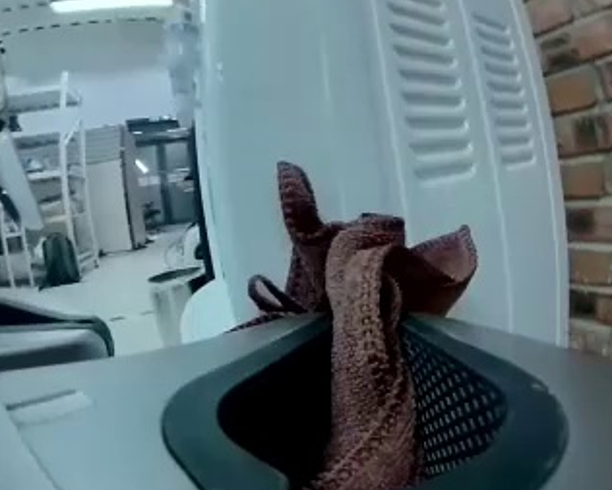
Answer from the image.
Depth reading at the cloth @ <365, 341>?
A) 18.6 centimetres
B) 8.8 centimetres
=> B
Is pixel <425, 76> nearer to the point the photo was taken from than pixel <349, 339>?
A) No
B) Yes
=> A
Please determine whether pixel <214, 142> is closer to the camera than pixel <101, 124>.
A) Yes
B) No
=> A
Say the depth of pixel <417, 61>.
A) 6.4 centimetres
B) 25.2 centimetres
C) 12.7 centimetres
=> C
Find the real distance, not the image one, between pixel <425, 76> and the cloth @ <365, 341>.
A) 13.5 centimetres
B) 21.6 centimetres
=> A
